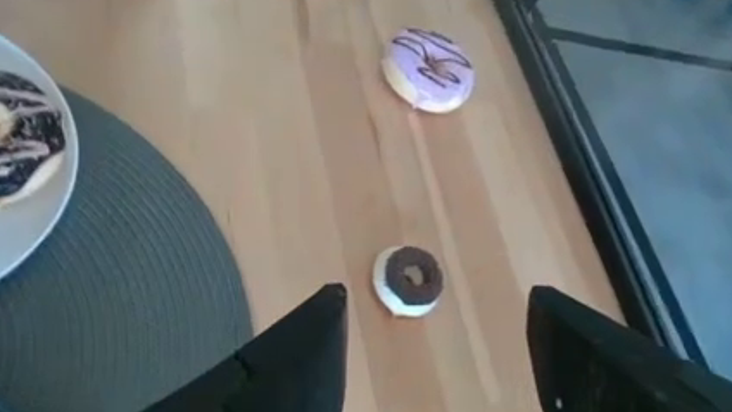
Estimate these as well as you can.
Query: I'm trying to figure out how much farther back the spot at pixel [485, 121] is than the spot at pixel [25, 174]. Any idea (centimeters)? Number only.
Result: 22.3
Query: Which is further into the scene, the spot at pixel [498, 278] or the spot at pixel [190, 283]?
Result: spot at pixel [498, 278]
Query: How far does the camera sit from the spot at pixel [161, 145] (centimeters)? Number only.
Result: 37.1
